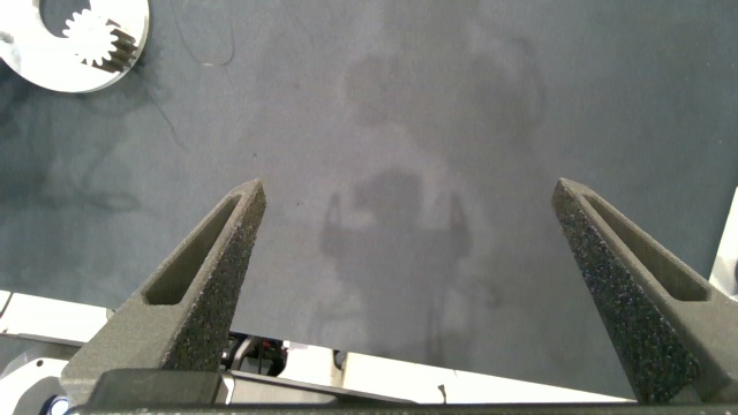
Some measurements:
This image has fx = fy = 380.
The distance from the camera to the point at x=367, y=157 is 13.0 in.
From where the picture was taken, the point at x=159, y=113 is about 12.9 in away.
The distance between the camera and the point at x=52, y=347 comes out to 16.1 in.
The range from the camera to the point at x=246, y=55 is 12.7 in.
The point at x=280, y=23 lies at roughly 12.5 in from the camera.
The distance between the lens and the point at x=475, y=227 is 13.2 in.
